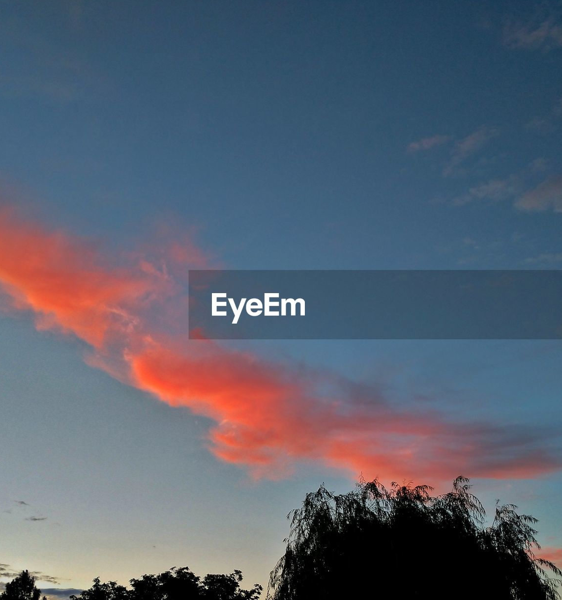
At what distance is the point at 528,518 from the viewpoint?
2029 cm

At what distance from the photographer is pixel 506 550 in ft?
63.9

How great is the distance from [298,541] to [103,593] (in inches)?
1786

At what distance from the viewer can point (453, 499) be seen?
2039cm

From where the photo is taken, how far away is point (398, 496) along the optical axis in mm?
20535

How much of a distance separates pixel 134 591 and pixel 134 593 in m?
0.15

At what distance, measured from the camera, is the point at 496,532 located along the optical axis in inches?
783

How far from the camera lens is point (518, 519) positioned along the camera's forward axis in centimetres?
2028

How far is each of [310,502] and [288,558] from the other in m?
1.99

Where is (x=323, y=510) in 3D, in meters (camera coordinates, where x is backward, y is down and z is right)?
(-20.20, 7.20, 1.44)

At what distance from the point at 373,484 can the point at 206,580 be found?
138 feet

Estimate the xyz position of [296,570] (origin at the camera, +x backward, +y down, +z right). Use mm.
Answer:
(-19134, 8748, 506)

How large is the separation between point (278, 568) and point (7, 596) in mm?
68359

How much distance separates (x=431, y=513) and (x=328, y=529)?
3518 millimetres

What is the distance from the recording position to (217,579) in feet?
185

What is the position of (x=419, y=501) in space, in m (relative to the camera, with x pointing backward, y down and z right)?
(-20.44, 6.94, 4.76)

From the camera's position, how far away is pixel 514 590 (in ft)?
61.2

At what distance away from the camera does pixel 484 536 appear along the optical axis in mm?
19607
